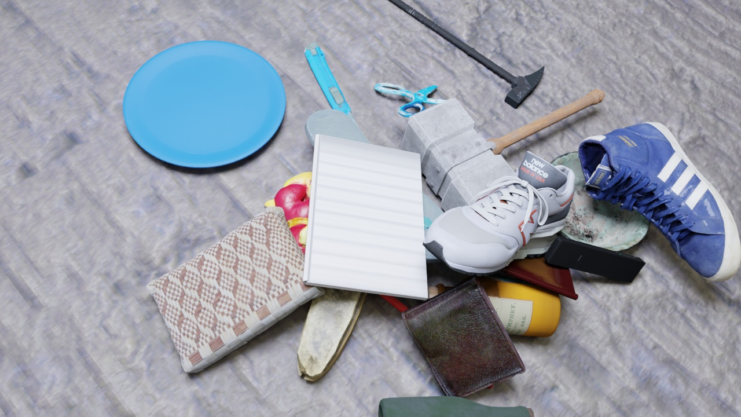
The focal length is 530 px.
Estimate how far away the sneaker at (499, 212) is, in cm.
61.4
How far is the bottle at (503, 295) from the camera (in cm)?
64.9
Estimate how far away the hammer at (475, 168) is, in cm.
76.3
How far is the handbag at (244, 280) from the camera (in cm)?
62.0
